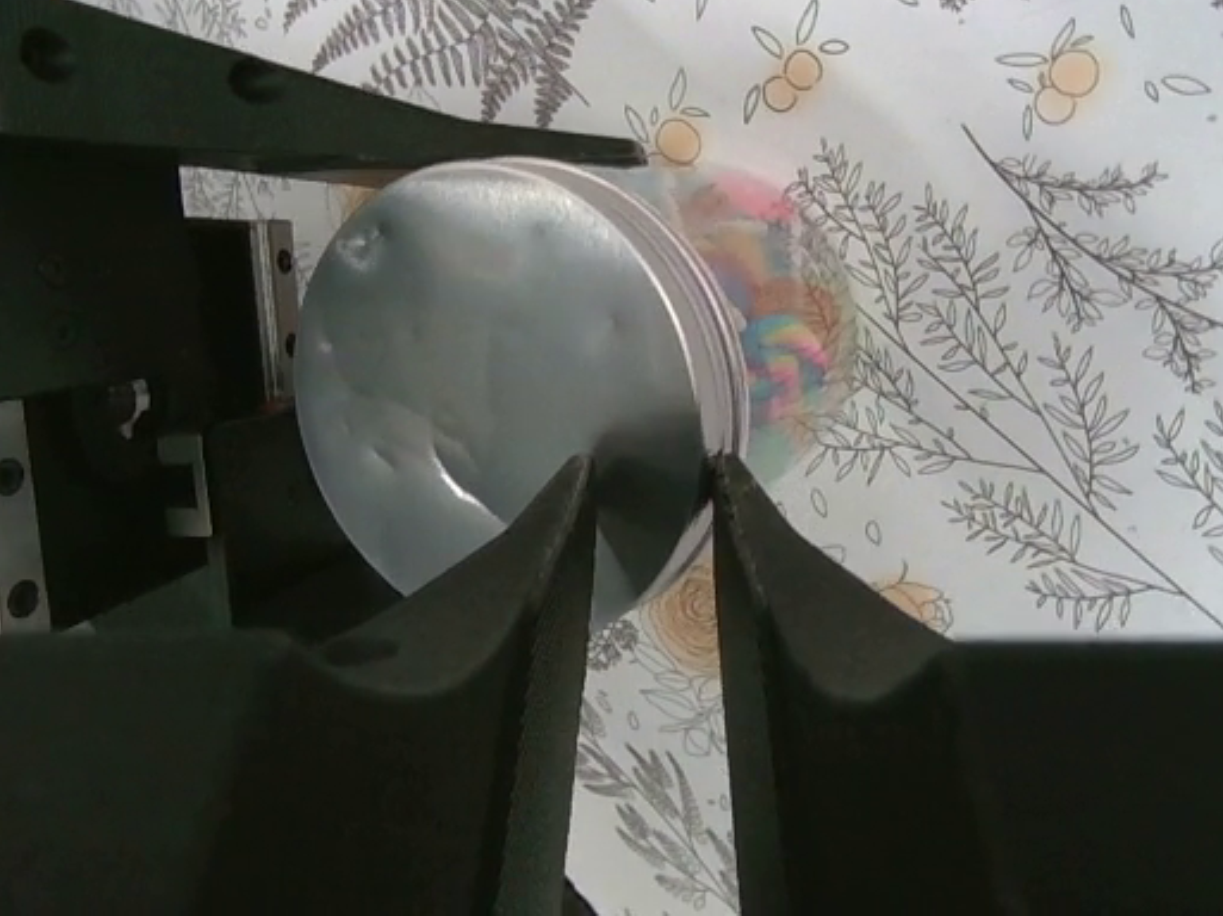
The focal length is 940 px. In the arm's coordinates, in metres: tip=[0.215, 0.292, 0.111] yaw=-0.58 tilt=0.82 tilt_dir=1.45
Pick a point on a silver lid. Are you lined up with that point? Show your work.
Silver lid: pixel (504, 325)
Spot straight below the gripper: (652, 474)
Gap right in the image ≈ -0.025 m
Gap up in the image ≈ 0.023 m
Image right, in the arm's axes = (cos(yaw), sin(yaw)) = (cos(-0.58), sin(-0.58)) = (0.836, -0.548)
Image up, in the arm's axes = (-sin(yaw), cos(yaw)) = (0.548, 0.836)
Move = gap right × image right + gap up × image up = -0.025 × (0.836, -0.548) + 0.023 × (0.548, 0.836) = (-0.008, 0.033) m
Target = tip + move = (0.215, 0.292) + (-0.008, 0.033) = (0.207, 0.325) m
Length of the move = √((-0.008)² + 0.033²) = 0.034 m
Lined up (within 0.02 m)? 0.034 ≥ 0.02, so no
